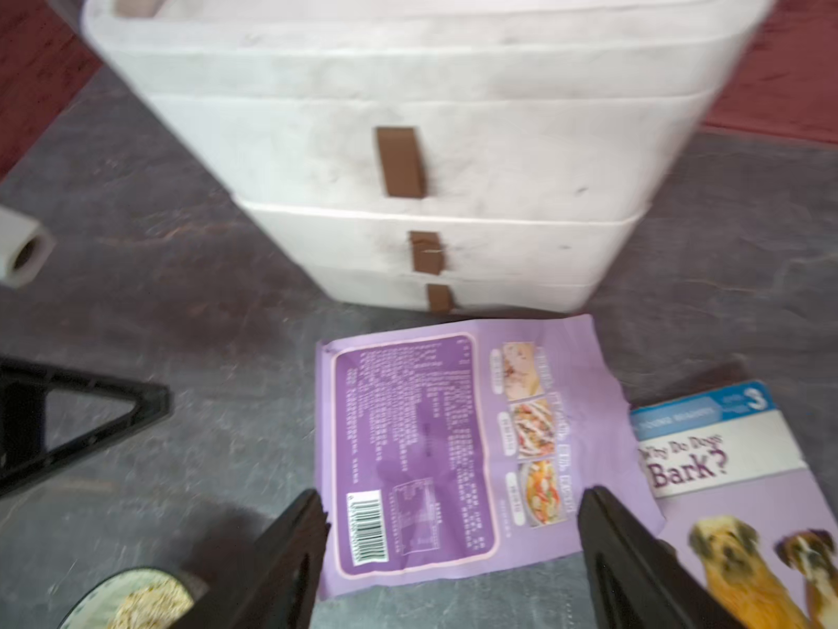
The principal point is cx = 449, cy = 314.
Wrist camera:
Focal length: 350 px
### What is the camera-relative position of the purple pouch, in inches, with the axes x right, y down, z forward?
[0.7, 3.0, 10.2]

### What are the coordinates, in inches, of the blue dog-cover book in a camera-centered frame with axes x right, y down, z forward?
[8.8, 6.1, 10.1]

